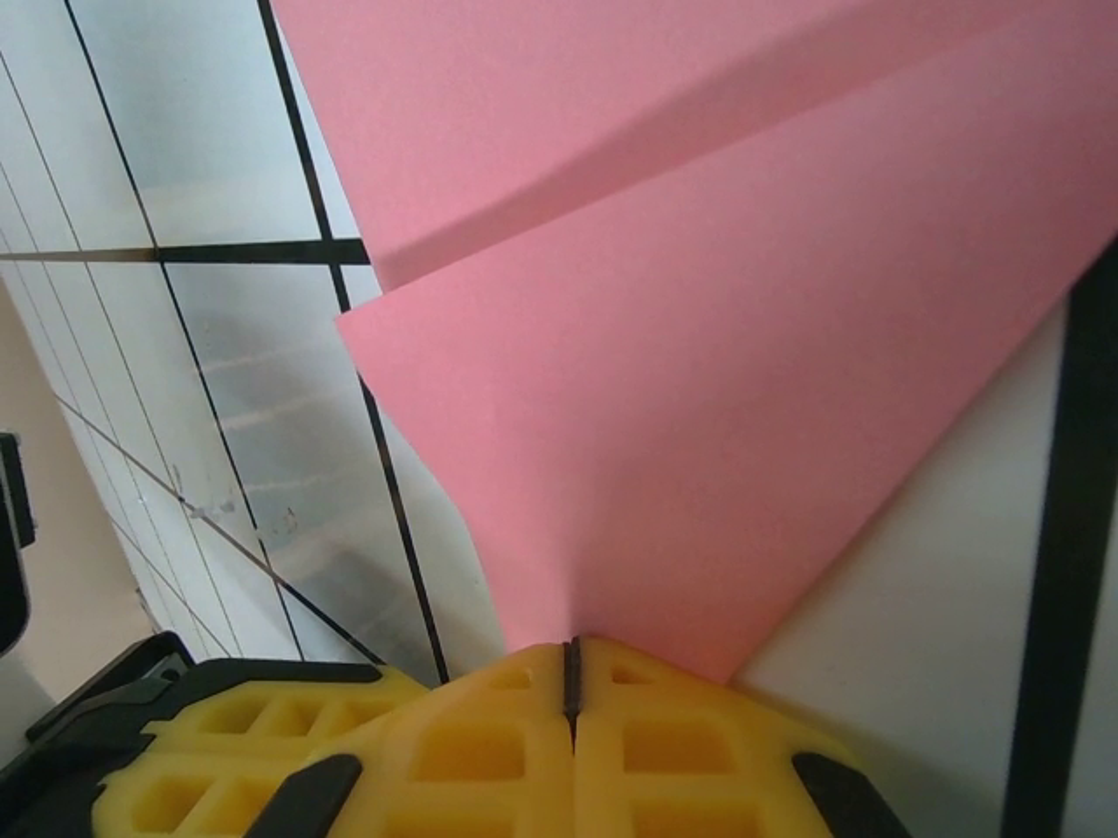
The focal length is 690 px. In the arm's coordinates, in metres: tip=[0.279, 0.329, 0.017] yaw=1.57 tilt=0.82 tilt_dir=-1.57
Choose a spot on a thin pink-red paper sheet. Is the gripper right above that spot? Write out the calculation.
Thin pink-red paper sheet: at (666, 391)
Going straight down, the gripper lands at: (601, 660)
Offset right in the picture ≈ 0.012 m
Offset up in the picture ≈ 0.045 m
Picture right, in the arm's axes = (cos(yaw), sin(yaw)) = (cos(1.57), sin(1.57)) = (0.001, 1.000)
Picture up, in the arm's axes = (-sin(yaw), cos(yaw)) = (-1.000, 0.001)
Move = offset right × picture right + offset up × picture up = 0.012 × (0.001, 1.000) + 0.045 × (-1.000, 0.001) = (-0.045, 0.012) m
New position = tip + move = (0.279, 0.329) + (-0.045, 0.012) = (0.234, 0.341) m
Distance to move = √((-0.045)² + 0.012²) = 0.047 m
Lined up (within 0.02 m)? 0.047 ≥ 0.02, so no
